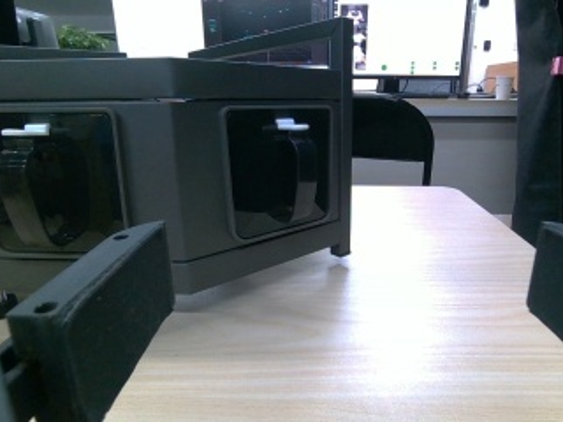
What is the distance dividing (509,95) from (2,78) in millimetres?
1745

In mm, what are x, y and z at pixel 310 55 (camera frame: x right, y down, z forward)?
(22, -118, 290)

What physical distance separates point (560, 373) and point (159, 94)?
235mm

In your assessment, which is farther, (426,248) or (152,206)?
(426,248)

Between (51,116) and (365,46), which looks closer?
(51,116)

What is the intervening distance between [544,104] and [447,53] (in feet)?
2.095

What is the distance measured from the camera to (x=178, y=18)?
3.696 m

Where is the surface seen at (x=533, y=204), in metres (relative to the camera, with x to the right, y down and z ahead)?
(0.834, -0.021, 1.198)

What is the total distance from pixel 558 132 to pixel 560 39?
0.901 ft

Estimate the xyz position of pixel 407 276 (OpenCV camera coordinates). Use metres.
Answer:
(0.093, 0.048, 0.275)

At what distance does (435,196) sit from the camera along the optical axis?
49.8 centimetres

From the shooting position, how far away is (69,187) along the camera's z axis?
0.217m

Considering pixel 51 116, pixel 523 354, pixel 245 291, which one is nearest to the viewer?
pixel 523 354

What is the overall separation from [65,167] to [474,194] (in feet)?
5.577

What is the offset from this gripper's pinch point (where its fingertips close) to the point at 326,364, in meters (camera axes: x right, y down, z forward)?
(0.004, 0.069, 0.075)

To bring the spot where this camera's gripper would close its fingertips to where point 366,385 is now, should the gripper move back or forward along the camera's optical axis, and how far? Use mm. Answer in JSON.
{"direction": "forward", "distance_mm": 59}

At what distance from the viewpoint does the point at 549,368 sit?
17.4cm

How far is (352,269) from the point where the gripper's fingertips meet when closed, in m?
0.187

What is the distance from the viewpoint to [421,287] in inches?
10.17

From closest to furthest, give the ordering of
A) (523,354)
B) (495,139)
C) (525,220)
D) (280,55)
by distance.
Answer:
(523,354), (280,55), (525,220), (495,139)

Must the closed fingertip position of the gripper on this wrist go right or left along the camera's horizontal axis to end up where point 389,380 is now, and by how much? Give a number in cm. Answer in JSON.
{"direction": "right", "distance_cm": 3.2}

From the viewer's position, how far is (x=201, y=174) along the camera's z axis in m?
0.209

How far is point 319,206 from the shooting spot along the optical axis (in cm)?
26.9

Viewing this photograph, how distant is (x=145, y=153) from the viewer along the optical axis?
20.3 centimetres

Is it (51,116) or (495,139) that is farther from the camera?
(495,139)

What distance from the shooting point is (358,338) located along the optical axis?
206mm

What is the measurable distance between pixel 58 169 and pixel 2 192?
2.8 cm
